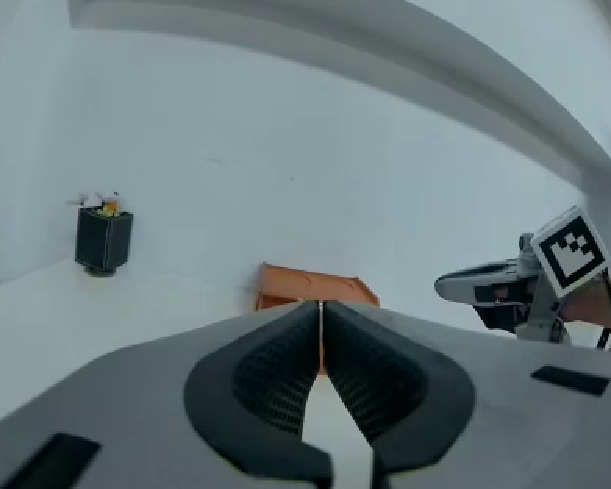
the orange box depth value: 20.4 in
